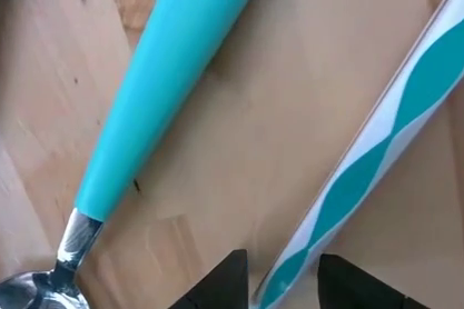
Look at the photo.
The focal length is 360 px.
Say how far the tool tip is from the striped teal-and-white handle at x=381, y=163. 41 mm.
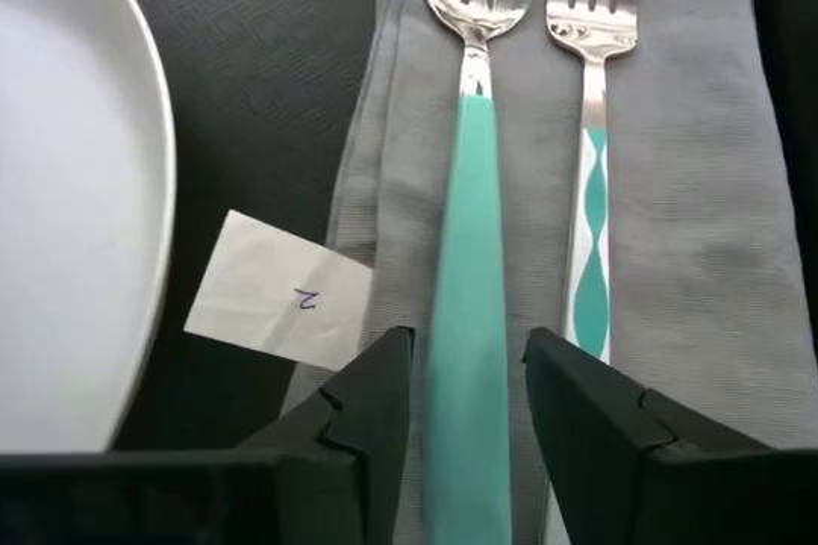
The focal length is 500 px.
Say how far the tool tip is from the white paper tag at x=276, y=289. 47 mm.
